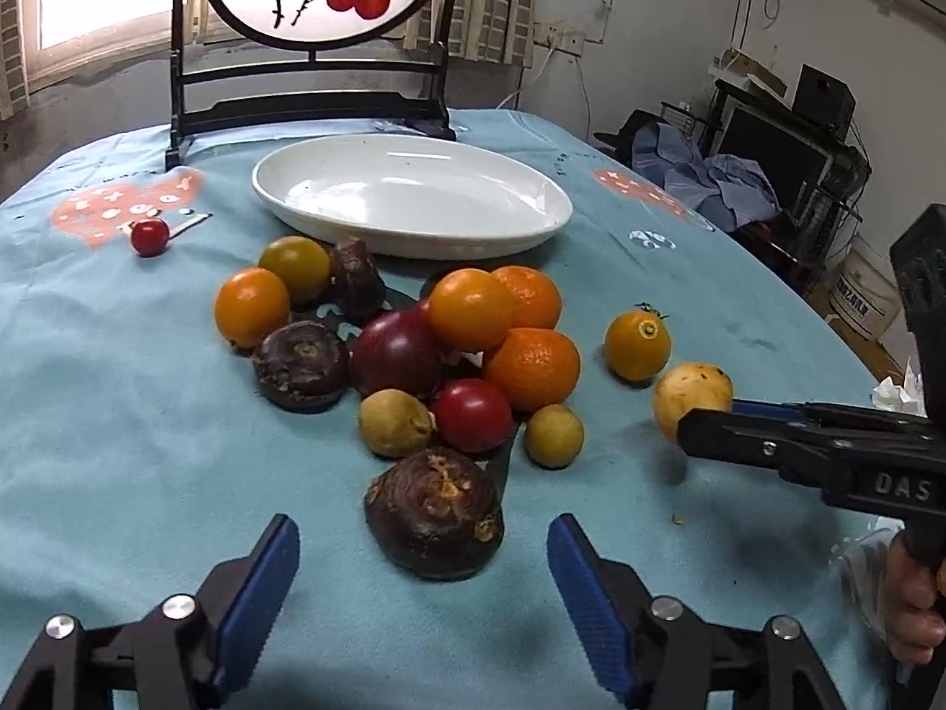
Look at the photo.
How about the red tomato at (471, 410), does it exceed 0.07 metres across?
no
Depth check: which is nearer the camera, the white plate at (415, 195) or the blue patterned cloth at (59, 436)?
blue patterned cloth
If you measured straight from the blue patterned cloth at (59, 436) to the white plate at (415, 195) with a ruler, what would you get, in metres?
0.322
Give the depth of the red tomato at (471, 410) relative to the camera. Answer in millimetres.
169
